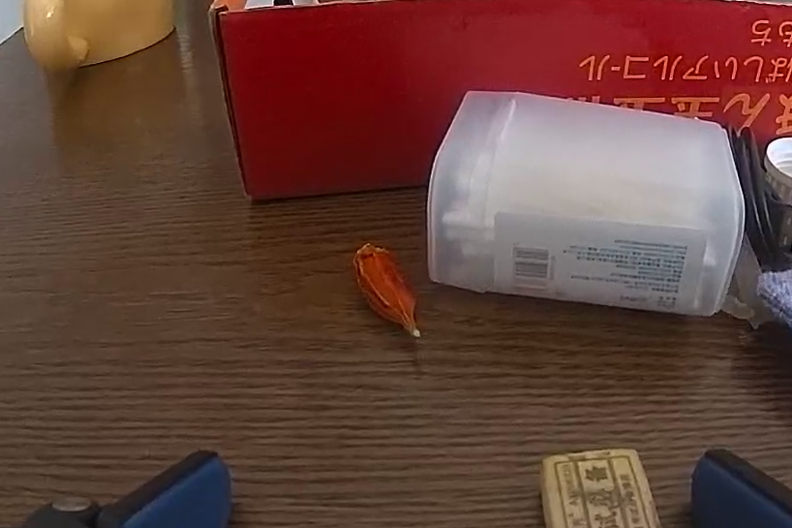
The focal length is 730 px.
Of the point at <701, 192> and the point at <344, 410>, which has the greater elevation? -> The point at <701, 192>
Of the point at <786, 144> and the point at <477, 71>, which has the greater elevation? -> The point at <477, 71>
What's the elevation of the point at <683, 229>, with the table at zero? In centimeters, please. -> ~3.3 cm
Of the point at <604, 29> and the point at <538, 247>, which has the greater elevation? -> The point at <604, 29>
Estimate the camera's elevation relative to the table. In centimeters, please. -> ~13.2 cm
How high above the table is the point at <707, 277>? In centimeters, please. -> ~2.0 cm
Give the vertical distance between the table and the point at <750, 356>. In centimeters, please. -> ~0.0 cm
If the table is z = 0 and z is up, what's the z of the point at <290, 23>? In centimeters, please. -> ~6.8 cm
